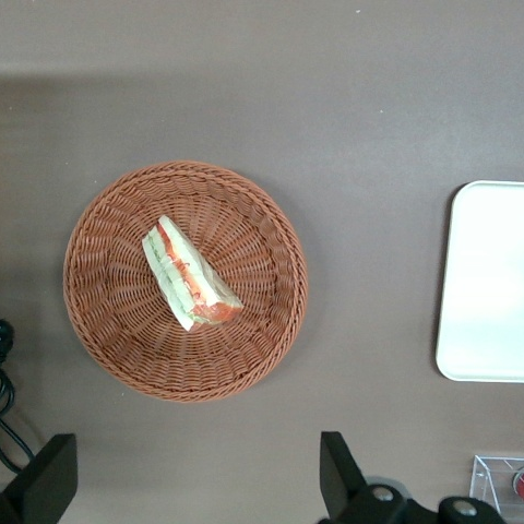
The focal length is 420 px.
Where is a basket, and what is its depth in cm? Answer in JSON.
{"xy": [126, 324], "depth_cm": 56.0}
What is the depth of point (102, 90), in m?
0.53
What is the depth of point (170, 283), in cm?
47.1
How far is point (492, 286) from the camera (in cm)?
55.7
